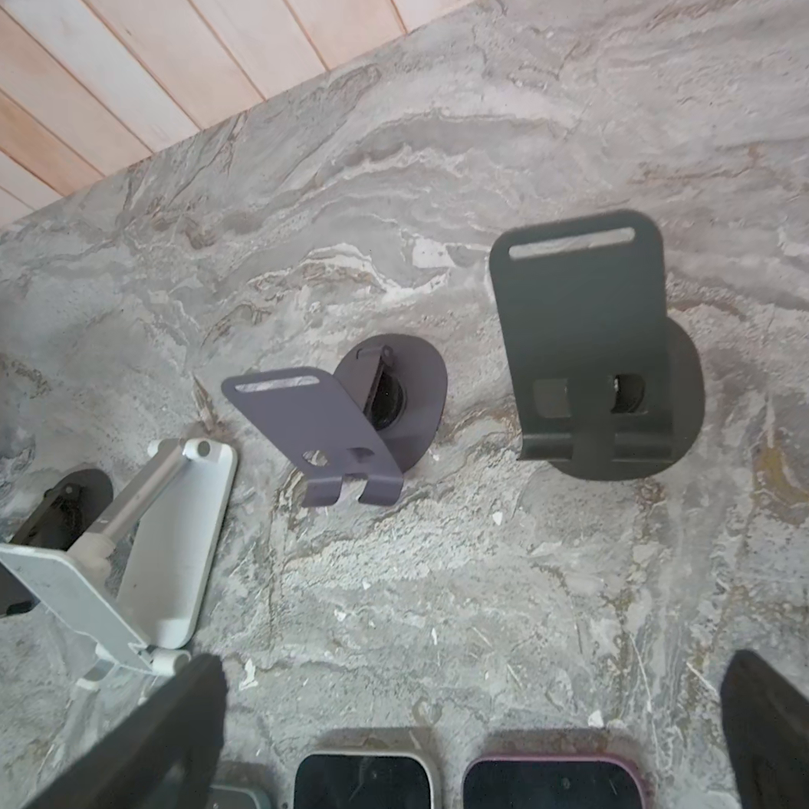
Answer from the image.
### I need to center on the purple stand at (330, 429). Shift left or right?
left

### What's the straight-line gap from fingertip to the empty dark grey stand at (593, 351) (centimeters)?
11.8

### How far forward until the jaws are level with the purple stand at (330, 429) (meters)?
0.141

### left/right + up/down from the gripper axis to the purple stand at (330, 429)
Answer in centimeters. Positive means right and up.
(-6.2, -3.5)

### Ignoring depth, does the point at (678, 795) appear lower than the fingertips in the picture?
yes

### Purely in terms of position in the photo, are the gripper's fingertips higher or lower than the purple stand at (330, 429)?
lower

